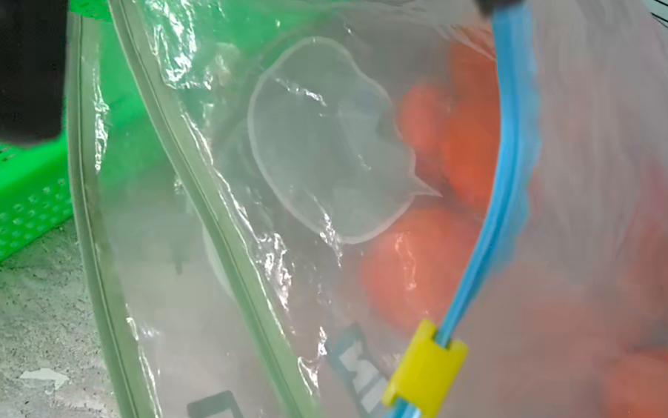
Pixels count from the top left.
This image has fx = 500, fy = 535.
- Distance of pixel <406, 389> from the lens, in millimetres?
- Estimated at 93 mm.
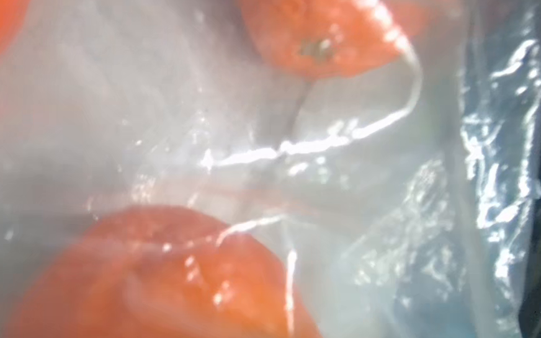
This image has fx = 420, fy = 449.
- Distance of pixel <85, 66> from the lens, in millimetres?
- Estimated at 103 mm.
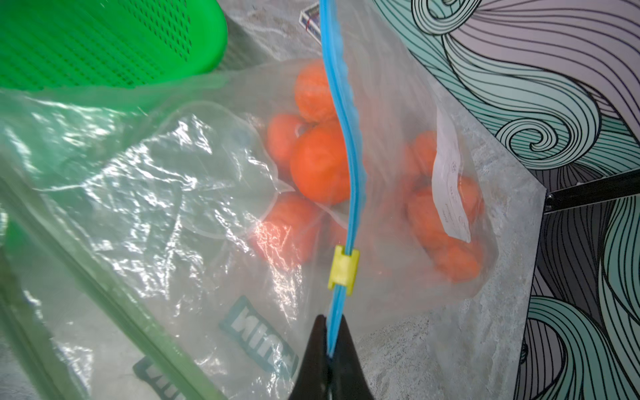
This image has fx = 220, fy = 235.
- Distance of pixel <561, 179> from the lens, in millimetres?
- Estimated at 504 mm.
